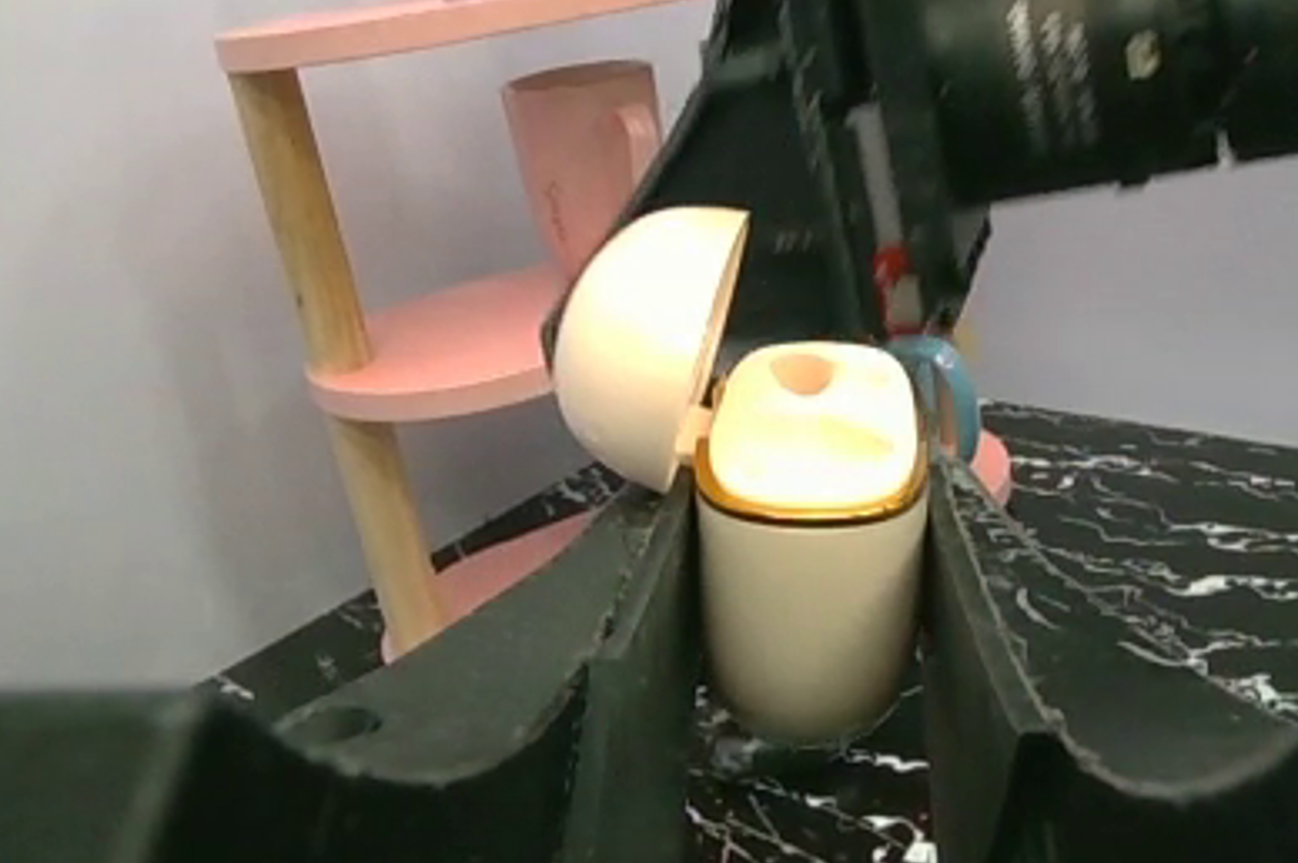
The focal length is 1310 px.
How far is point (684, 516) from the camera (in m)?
0.120
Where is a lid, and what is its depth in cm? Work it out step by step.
Pixel: (643, 316)
Edge pixels: (563, 320), (714, 354)
Size in the image = sqrt((714 - 563)^2 + (354 - 320)^2) = 155 px
True size ≈ 1.4 cm
Distance = focal length * true size / size in the image = 1310 * 1.4 / 155 = 11.8 cm
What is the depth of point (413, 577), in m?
0.678
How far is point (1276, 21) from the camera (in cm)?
24.3
